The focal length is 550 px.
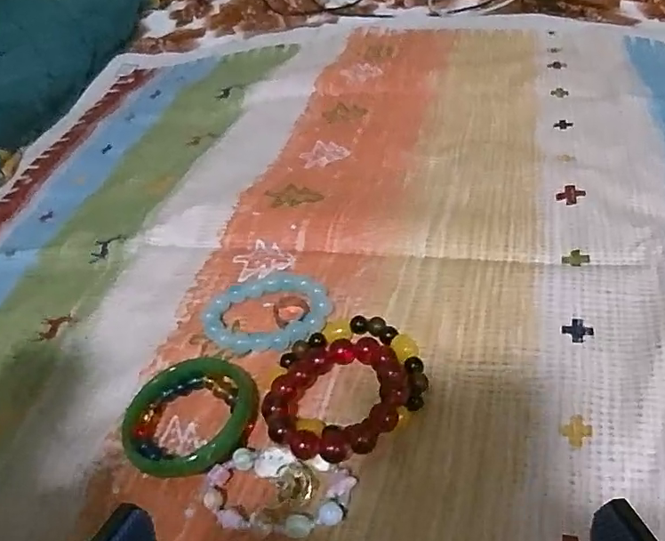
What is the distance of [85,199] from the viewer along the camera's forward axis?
19.32 inches

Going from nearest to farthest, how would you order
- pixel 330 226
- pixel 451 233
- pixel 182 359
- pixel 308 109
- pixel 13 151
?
pixel 182 359 → pixel 451 233 → pixel 330 226 → pixel 308 109 → pixel 13 151

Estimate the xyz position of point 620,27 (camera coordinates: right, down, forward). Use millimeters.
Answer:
(341, -318, 564)

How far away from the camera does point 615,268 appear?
283 millimetres

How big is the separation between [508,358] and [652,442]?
0.083 meters

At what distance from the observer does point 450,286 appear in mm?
302

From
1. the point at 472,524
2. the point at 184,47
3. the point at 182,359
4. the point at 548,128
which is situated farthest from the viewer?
the point at 184,47

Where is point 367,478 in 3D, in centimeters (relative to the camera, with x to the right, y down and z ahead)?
(1.5, 9.0, 22.6)

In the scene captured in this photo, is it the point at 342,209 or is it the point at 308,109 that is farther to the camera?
the point at 308,109

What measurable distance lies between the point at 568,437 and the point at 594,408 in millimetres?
20

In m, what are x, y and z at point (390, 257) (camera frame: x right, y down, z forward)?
(0.035, -0.008, 0.329)

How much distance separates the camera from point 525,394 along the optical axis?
0.239 m

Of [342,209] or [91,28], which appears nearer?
[342,209]

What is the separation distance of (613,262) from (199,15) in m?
0.808

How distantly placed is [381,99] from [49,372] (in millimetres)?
365

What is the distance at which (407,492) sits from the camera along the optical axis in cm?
21.6

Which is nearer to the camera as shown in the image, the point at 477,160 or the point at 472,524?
the point at 472,524

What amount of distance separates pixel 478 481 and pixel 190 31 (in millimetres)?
824

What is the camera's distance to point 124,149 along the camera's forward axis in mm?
555

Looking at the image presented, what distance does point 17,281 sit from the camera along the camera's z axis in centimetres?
41.8

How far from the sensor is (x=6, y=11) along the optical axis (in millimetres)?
822

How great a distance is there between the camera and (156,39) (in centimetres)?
82.9

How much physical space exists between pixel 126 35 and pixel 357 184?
0.682m
